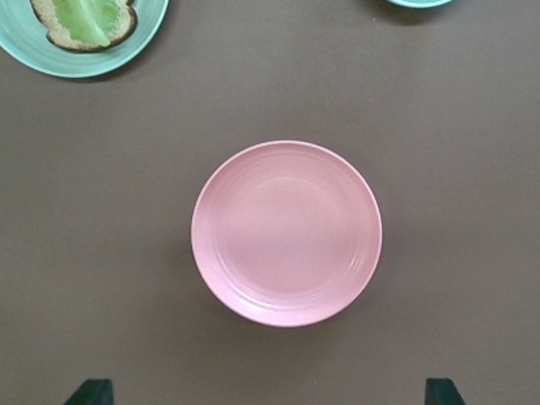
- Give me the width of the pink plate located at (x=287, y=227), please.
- around 19.7 centimetres
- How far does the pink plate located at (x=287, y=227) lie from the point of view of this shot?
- around 57.0 centimetres
